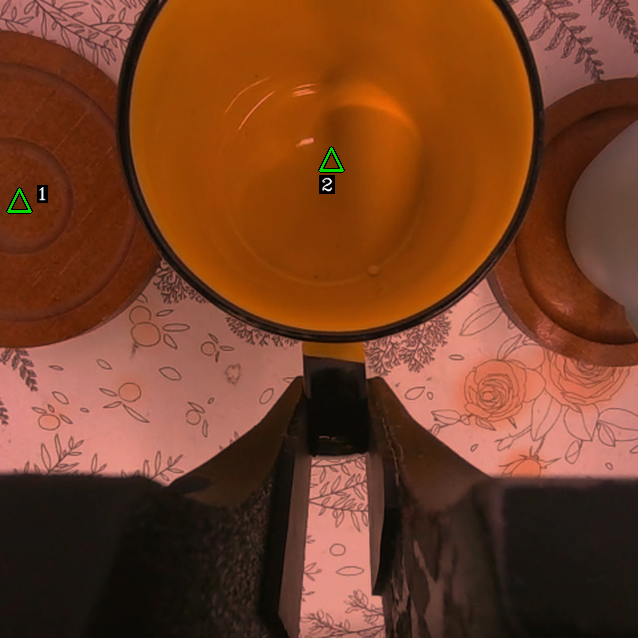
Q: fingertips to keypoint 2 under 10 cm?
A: Yep
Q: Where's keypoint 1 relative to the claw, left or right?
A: Left
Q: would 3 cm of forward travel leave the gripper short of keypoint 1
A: Yep
